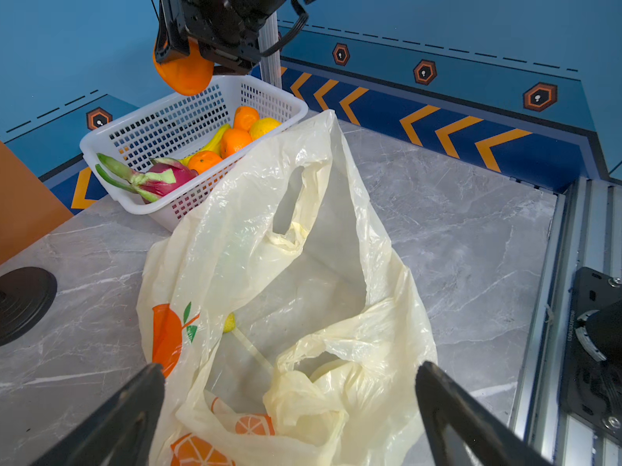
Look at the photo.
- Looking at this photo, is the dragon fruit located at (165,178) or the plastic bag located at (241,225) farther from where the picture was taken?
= dragon fruit
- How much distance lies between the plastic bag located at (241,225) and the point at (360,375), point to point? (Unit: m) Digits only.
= 0.167
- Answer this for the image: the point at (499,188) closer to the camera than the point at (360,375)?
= No.
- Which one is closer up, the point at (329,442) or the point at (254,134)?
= point at (329,442)
